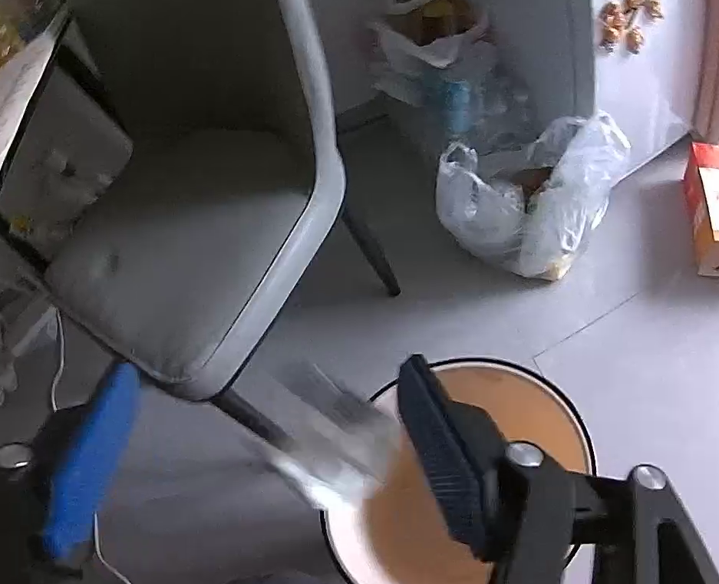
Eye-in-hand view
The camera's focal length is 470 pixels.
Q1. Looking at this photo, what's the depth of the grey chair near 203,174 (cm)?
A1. I'd estimate 65.6 centimetres.

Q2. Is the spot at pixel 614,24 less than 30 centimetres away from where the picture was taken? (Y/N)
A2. N

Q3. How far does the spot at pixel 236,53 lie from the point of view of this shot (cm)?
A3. Roughly 58.4 centimetres from the viewpoint.

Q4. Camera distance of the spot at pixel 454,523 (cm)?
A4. About 8.3 centimetres.

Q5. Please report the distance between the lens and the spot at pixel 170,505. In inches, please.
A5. Close to 33.3 inches.

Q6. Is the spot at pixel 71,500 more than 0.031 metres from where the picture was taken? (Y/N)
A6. Y

